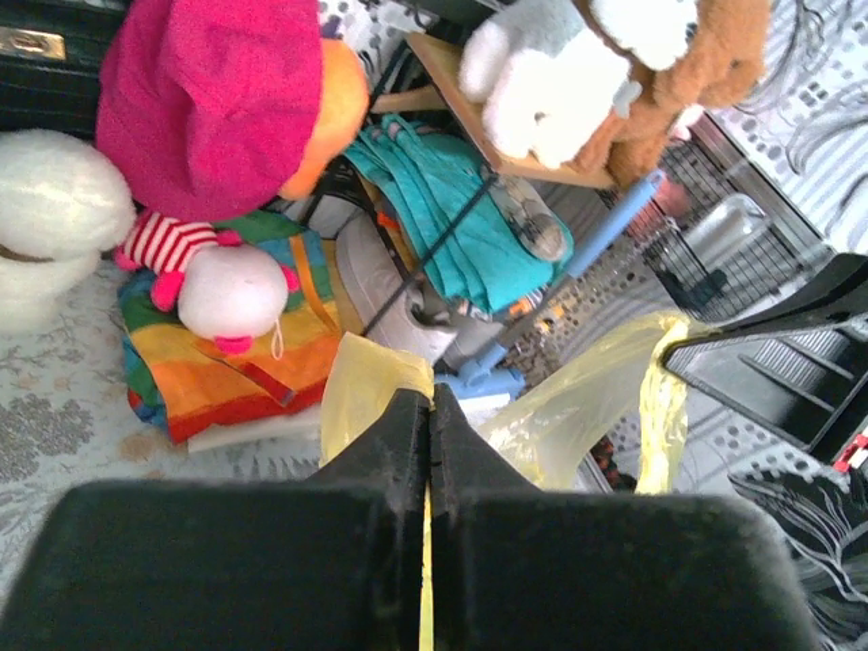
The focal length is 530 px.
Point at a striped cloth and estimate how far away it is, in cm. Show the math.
Position in the image: (164, 243)
Edges: (163, 273), (175, 218)
Size in the image = sqrt((175 - 163)**2 + (273 - 218)**2) = 56 px
Real size ~ 6.0 cm
Distance = focal length * real size / size in the image = 530 * 6.0 / 56 = 56.8 cm
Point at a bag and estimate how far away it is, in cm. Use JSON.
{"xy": [56, 41], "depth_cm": 41.1}
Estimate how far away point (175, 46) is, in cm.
35.9
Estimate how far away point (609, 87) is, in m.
0.501
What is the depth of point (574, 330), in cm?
100.4
